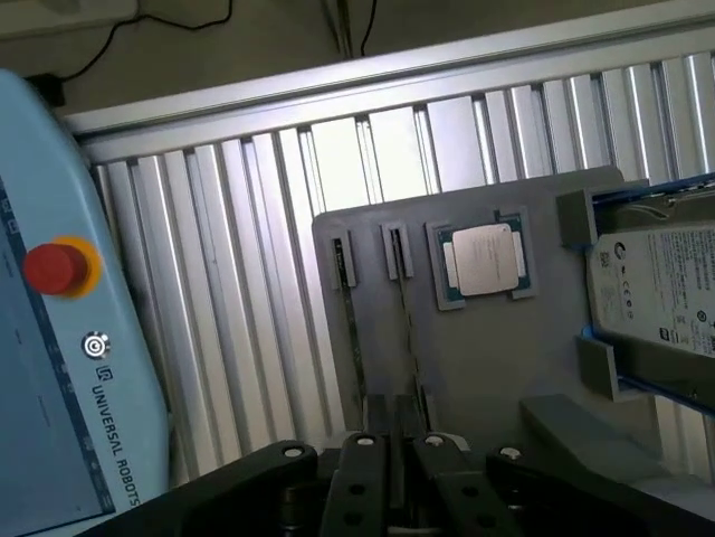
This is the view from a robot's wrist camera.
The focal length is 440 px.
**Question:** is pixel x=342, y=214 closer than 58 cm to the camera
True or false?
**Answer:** True

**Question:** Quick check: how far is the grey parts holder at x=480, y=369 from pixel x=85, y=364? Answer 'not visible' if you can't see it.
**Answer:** Roughly 25.0 cm

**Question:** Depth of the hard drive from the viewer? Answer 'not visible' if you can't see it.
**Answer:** Roughly 21.9 cm

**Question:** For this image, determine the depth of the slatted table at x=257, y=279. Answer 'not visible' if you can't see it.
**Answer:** Roughly 30.2 cm

